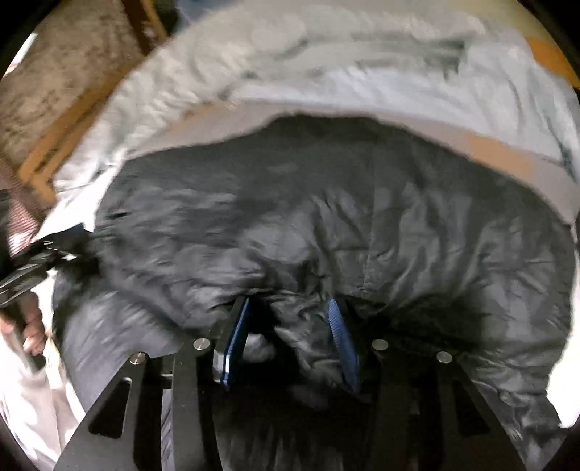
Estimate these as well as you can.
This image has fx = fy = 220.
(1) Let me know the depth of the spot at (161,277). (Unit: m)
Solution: 0.160 meters
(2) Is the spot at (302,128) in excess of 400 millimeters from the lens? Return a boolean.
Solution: false
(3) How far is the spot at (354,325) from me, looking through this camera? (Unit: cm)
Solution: 8.4 centimeters
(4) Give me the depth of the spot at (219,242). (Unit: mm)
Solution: 166 millimeters
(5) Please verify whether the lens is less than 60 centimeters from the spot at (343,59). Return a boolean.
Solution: true
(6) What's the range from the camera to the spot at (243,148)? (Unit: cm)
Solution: 23.5 centimeters
